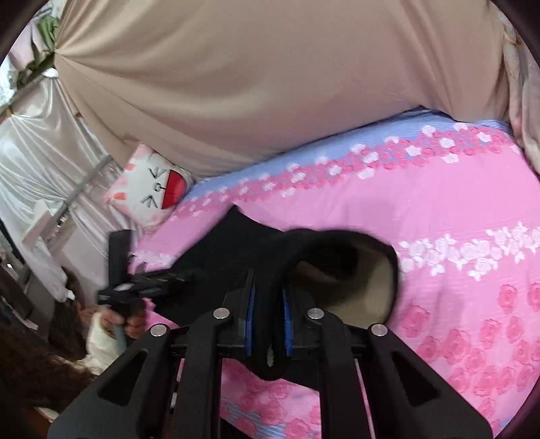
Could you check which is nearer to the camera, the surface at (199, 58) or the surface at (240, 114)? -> the surface at (199, 58)
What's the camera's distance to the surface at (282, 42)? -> 12.5 in
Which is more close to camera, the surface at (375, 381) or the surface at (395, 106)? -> the surface at (375, 381)
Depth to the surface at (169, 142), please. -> 28.4 in
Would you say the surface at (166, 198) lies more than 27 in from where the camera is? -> yes
